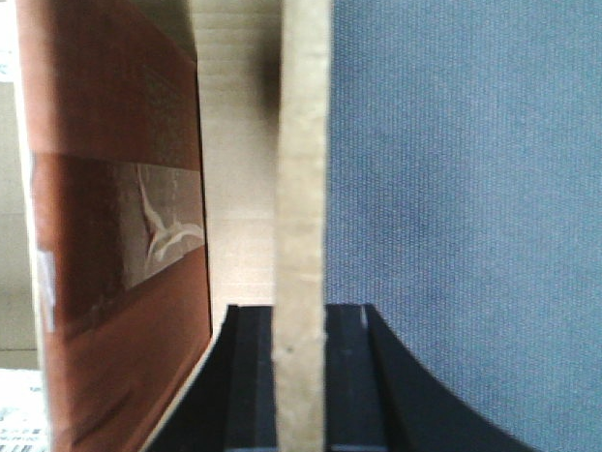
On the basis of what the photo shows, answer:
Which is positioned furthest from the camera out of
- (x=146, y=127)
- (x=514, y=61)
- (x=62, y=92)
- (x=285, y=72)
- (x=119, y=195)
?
(x=514, y=61)

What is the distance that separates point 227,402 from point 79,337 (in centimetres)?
6.1

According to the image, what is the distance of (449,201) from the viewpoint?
0.857 ft

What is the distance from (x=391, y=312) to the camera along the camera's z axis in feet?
0.89

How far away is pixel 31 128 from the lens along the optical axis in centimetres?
10.9

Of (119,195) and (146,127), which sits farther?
(146,127)

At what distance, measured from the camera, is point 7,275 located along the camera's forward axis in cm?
26.4

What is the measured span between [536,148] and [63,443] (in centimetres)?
24.6

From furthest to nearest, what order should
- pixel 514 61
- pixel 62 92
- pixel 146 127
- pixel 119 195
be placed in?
pixel 514 61
pixel 146 127
pixel 119 195
pixel 62 92

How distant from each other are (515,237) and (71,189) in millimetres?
223

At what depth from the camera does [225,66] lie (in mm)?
249

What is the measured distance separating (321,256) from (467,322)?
0.22 meters

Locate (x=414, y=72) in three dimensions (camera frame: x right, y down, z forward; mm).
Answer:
(60, -82, 255)

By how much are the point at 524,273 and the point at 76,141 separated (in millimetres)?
231

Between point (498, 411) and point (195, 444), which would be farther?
point (498, 411)

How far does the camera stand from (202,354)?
0.797 ft

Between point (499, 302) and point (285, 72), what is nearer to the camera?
point (285, 72)

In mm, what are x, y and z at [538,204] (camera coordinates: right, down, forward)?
(126, -11, 258)

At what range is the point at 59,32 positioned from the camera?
0.383ft

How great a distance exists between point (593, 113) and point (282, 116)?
0.792 feet

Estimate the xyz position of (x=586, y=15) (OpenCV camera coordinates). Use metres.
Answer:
(0.147, -0.108, 0.247)

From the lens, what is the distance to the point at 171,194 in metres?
0.20

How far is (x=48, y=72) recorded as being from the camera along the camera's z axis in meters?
0.11
